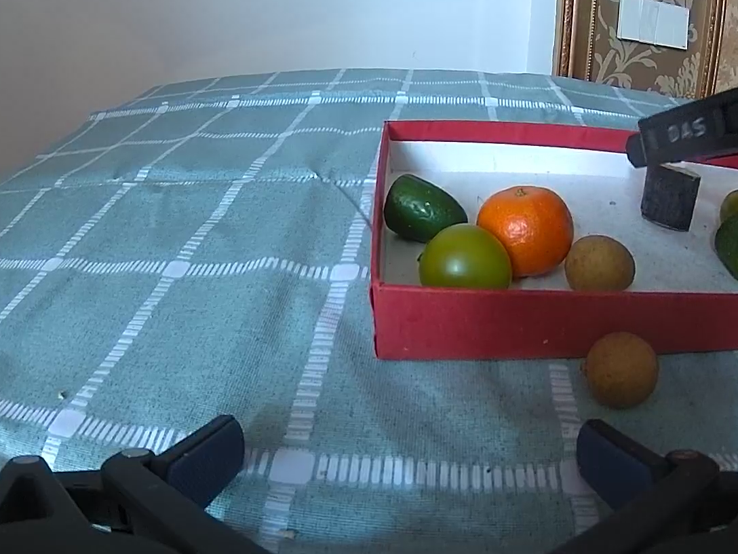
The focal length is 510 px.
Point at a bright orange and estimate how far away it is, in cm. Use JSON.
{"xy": [528, 219], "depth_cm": 20.8}
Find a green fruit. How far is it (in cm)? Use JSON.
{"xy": [464, 256], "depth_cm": 19.0}
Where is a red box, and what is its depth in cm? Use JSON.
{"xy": [532, 320], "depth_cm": 17.2}
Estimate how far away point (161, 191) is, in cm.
31.1
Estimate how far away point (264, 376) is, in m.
0.179
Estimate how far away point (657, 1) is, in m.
0.752
